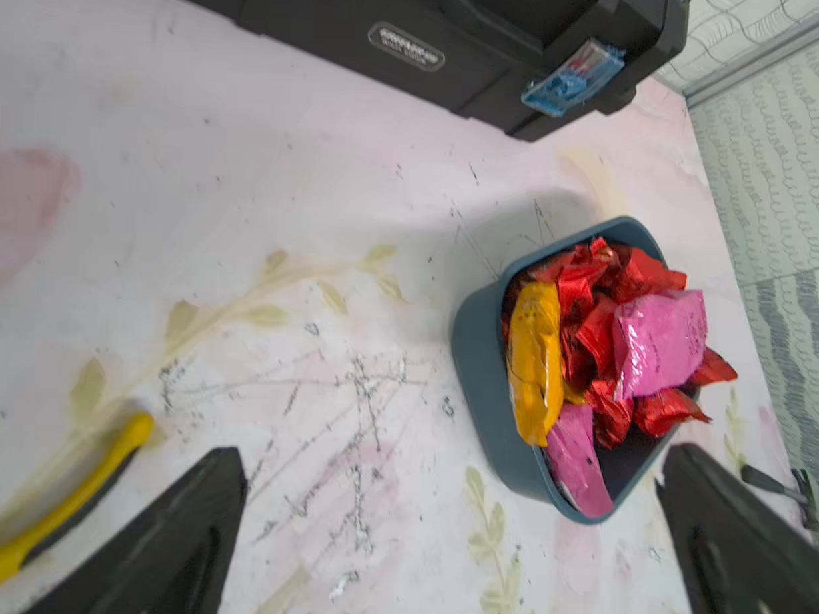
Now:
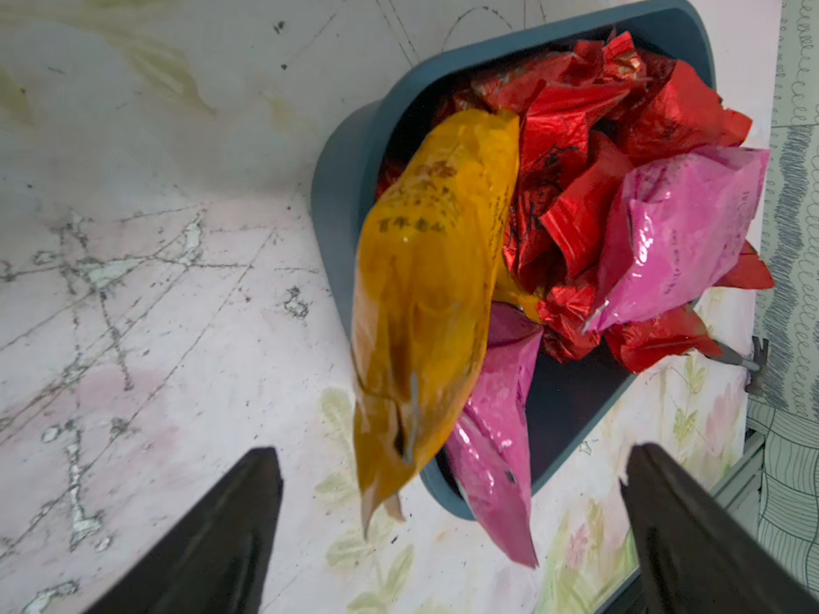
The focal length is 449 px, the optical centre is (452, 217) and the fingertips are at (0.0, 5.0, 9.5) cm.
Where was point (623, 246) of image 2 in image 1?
[623, 345]
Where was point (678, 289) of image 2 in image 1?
[664, 370]
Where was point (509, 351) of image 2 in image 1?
[574, 407]
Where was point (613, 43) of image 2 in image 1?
[594, 244]
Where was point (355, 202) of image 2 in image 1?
[493, 327]
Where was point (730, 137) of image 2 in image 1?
[676, 285]
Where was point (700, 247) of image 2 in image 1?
[669, 344]
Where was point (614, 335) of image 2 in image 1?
[637, 414]
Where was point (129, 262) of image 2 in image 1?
[378, 379]
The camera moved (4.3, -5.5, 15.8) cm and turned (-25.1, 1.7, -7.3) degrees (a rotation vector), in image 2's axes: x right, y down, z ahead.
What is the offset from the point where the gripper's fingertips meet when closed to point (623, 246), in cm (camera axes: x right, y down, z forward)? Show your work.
In image 1: (623, 345)
Lens distortion: small, but non-square pixels can throw off triangulation
Estimated depth ≈ 16.5 cm
Right of the camera = (x − centre x) × depth ÷ focal length = (623 − 452) × 16.5 ÷ 449 = 6.3 cm
Down from the camera = (y − centre y) × depth ÷ focal length = (246 − 217) × 16.5 ÷ 449 = 1.1 cm
Offset = (right, down, depth) − fingertips = (6.3, 1.1, 16.5) − (0.0, 5.0, 9.5) = (6.3, -3.9, 7.0) cm
Between the fingers? no
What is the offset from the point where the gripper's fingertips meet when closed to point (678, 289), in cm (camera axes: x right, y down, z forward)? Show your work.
In image 1: (664, 370)
Lens distortion: small, but non-square pixels can throw off triangulation
Estimated depth ≈ 18.8 cm
Right of the camera ≈ 9.5 cm
Down from the camera ≈ 2.8 cm
Offset = (right, down, depth) − fingertips = (9.5, 2.8, 18.8) − (0.0, 5.0, 9.5) = (9.5, -2.2, 9.3) cm
Between the fingers? no
